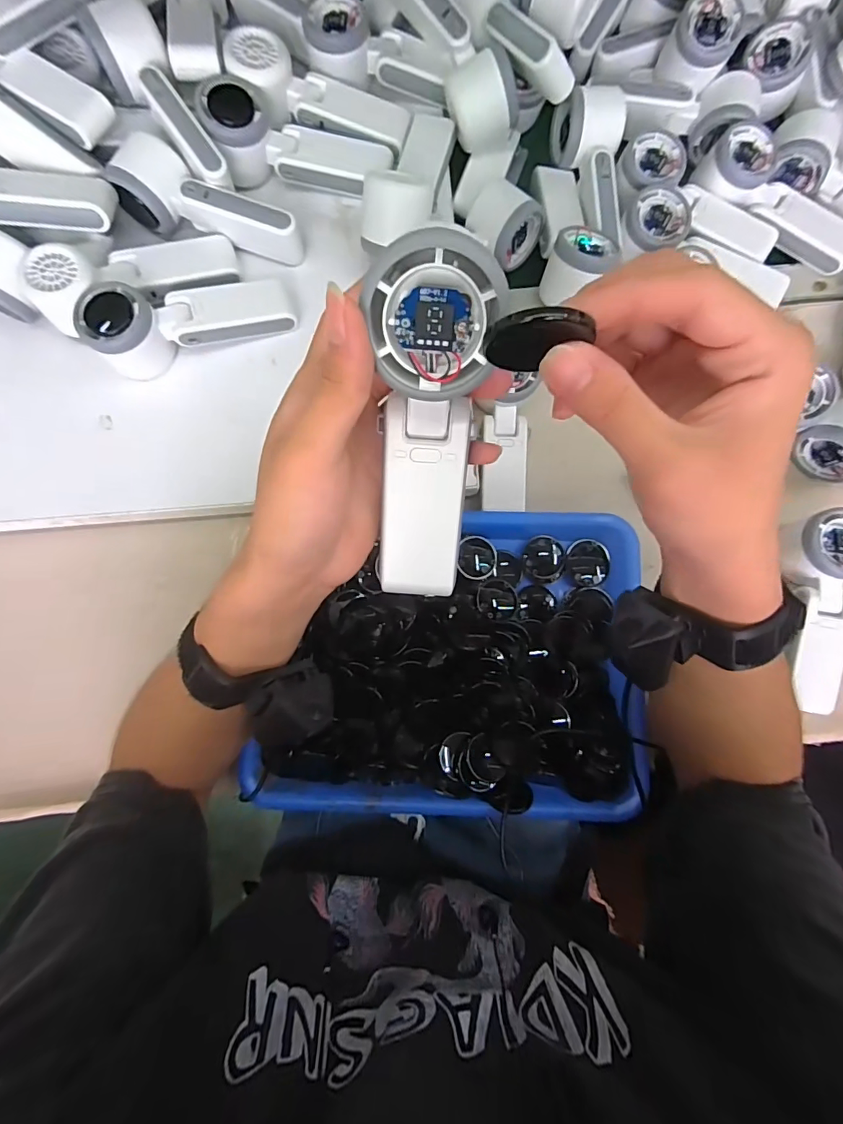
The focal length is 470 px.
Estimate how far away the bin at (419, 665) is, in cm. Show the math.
Edge pixels: (238, 770), (648, 770)
Actual span ~ 36.3 cm
Span in pixels = 648 - 238 = 410 px
Distance = focal length * actual span / span in pixels = 470 * 36.3 / 410 = 41.6 cm
